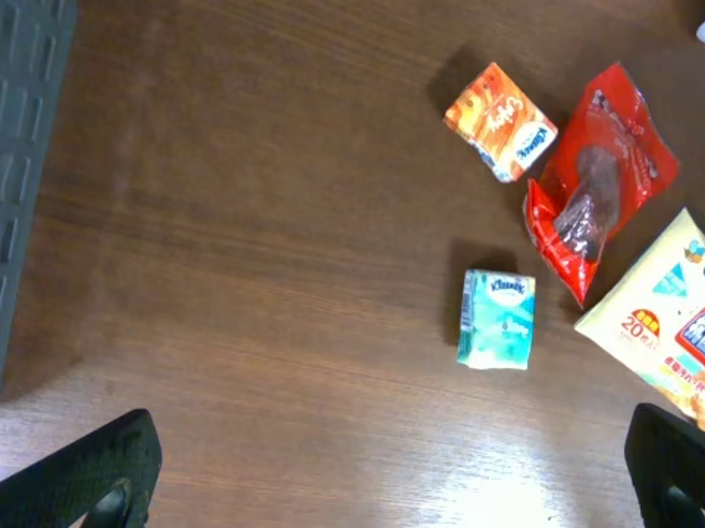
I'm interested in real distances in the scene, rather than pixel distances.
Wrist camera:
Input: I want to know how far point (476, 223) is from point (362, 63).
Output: 6.0in.
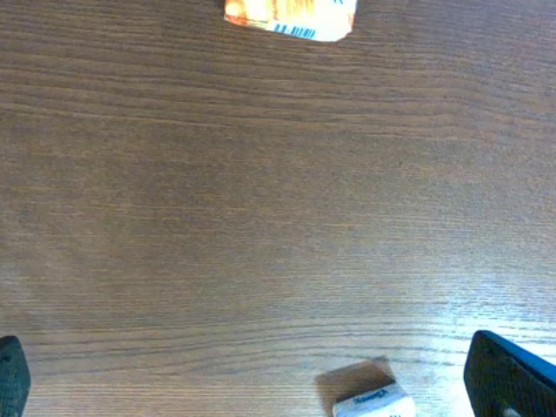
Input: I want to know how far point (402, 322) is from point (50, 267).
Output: 9.6in.
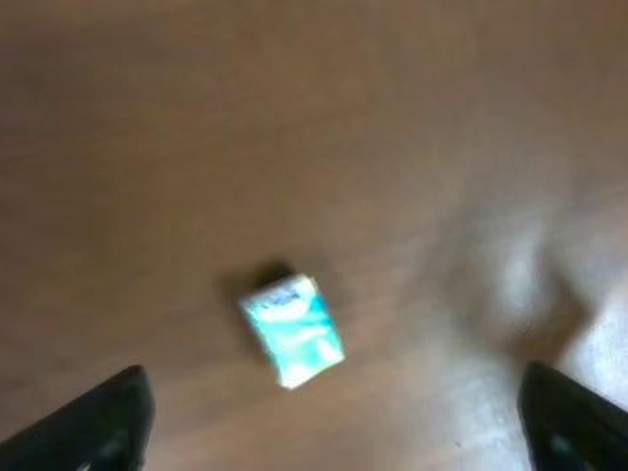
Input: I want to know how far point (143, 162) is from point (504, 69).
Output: 12.6in.
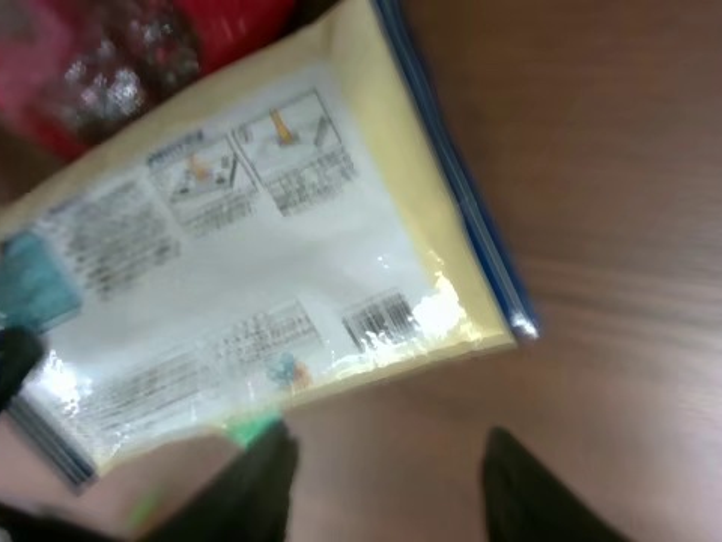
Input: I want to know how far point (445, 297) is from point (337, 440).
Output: 5.6in.
